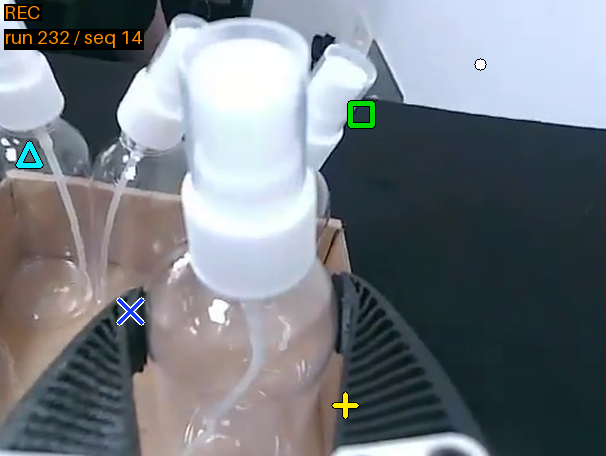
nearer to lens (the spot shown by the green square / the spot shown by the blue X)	the spot shown by the blue X
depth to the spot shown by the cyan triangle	7 in
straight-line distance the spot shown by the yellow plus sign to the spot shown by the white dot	34 in
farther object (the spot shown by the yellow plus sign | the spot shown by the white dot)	the spot shown by the white dot
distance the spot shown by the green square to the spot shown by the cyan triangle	10 in
